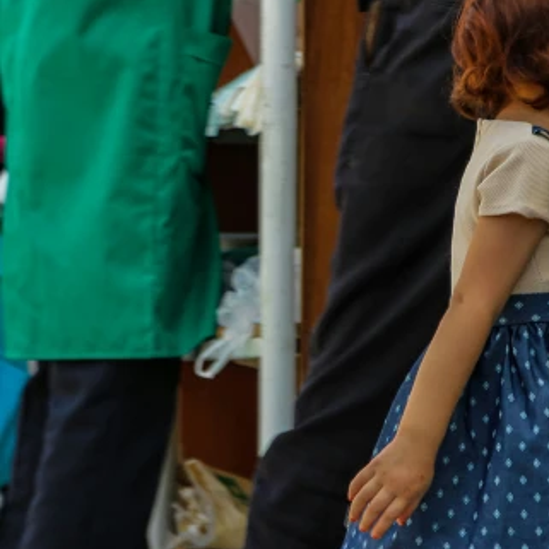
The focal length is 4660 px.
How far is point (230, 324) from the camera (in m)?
7.762
